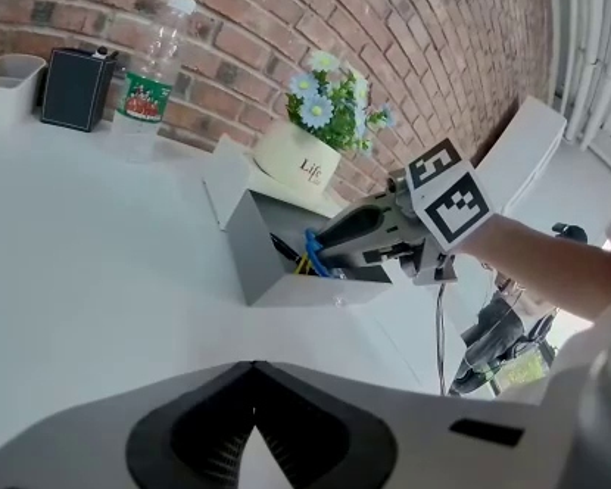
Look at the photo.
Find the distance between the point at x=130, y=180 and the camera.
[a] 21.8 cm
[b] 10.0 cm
a
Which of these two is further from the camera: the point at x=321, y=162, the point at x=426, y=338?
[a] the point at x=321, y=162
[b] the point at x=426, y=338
b
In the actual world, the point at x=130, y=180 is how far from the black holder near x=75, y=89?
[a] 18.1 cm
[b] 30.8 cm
a
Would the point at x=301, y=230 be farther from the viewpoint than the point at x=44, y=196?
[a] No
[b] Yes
b
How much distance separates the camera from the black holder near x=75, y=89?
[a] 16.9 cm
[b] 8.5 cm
a
